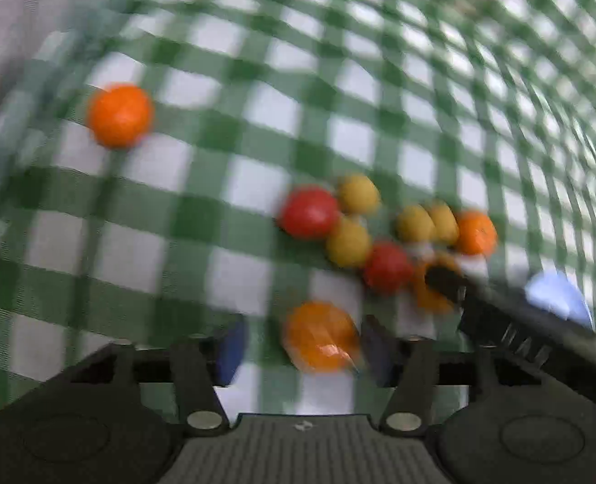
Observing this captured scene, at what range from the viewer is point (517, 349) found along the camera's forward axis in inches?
4.16

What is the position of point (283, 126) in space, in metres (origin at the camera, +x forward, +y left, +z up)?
(0.217, 0.010, 0.077)

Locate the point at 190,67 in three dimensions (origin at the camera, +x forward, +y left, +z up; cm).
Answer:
(20.4, 7.5, 12.0)

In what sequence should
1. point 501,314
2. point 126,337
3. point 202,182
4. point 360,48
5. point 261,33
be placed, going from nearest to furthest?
point 501,314, point 126,337, point 202,182, point 261,33, point 360,48

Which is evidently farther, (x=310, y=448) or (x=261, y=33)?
(x=261, y=33)

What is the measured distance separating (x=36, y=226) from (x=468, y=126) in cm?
35.9

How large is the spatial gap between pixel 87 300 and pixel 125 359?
0.09 metres

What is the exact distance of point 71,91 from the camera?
16.8cm

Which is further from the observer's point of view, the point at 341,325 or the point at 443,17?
the point at 443,17

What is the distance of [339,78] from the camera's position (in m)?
0.25

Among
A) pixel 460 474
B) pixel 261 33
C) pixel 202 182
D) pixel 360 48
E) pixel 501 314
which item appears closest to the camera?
pixel 460 474

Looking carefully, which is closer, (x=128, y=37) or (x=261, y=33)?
(x=128, y=37)

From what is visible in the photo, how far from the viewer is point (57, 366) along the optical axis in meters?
0.13

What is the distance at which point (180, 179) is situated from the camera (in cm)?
18.3

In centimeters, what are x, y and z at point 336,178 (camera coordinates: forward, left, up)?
(22.2, -2.5, 4.2)

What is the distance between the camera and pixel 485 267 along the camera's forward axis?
254 millimetres

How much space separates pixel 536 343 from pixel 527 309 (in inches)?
0.63

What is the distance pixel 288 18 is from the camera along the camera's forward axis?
0.25 metres

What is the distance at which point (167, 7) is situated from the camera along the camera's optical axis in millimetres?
212

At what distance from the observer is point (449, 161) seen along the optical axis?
267 millimetres

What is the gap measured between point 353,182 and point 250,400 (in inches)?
5.58

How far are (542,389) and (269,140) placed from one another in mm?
196

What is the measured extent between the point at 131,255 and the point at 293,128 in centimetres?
13.1
